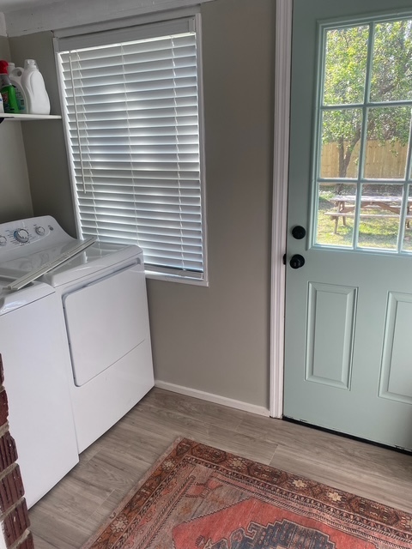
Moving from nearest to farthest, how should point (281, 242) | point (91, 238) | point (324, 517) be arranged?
1. point (324, 517)
2. point (281, 242)
3. point (91, 238)

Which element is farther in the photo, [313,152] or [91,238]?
[91,238]

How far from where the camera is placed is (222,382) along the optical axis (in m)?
2.46

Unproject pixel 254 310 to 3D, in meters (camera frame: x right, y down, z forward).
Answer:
(0.26, 0.19, 2.24)

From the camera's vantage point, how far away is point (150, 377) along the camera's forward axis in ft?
8.61

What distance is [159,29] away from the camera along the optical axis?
79.4 inches

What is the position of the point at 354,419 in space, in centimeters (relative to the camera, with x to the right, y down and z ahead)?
(77, 75, 214)

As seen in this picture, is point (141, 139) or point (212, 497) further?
point (141, 139)

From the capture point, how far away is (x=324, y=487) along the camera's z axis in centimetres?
188

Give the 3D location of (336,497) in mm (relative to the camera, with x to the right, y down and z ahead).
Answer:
(577, 986, 1820)

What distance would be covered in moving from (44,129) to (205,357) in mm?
1692

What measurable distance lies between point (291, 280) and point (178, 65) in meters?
1.21

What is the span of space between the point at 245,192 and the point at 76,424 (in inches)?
56.2

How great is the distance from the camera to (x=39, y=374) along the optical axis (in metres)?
1.79

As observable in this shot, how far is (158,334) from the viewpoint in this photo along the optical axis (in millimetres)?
2600

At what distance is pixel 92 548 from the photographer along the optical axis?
1.63 metres

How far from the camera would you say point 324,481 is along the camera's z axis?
75.4 inches

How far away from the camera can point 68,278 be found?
1899 millimetres

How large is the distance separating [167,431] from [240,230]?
118 centimetres

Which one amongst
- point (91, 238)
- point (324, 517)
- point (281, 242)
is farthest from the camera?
point (91, 238)

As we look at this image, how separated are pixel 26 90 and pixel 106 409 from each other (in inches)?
70.8

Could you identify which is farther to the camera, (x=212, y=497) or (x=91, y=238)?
(x=91, y=238)

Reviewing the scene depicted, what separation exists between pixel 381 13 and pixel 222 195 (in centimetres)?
101
